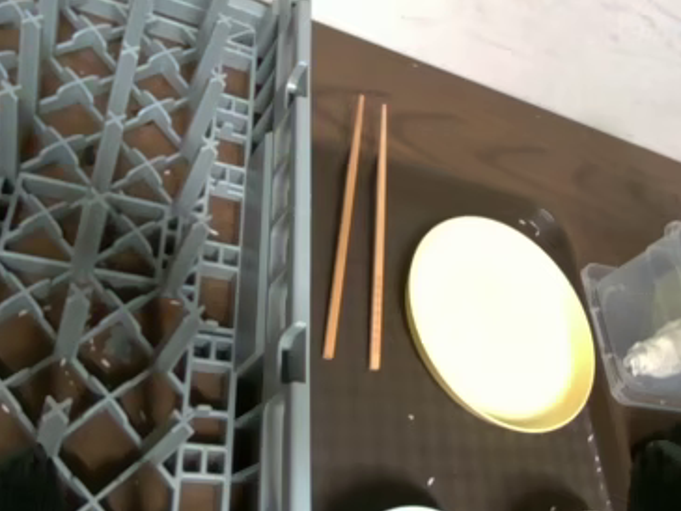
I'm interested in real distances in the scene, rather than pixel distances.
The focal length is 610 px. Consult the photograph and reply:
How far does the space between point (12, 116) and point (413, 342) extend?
30.3 cm

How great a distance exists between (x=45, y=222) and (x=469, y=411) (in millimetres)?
318

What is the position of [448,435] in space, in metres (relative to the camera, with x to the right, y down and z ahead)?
(0.077, 0.129, 0.434)

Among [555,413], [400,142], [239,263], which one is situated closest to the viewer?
[239,263]

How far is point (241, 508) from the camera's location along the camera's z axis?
0.33 m

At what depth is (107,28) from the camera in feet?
1.46

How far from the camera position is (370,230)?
0.49m

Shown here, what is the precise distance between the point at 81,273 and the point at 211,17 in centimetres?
22.2

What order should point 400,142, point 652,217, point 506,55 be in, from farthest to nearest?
point 652,217 > point 506,55 > point 400,142

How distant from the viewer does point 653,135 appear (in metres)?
0.75

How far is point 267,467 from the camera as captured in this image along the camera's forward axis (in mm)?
304

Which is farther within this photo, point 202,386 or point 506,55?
point 506,55

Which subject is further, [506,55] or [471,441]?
[506,55]

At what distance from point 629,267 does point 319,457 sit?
34.2 centimetres

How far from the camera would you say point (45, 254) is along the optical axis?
1.171 ft

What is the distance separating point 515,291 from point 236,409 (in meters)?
0.28

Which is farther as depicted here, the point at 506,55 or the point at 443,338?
the point at 506,55

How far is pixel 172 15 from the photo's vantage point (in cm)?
49.1

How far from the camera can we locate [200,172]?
36.0 centimetres

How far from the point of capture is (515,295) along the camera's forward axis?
52.8 centimetres

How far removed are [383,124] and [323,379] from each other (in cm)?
25.5

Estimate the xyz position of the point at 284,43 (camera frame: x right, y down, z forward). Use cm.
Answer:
(-4.2, -15.6, 44.9)

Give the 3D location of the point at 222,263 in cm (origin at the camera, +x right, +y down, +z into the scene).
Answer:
(-8.0, 0.6, 41.0)
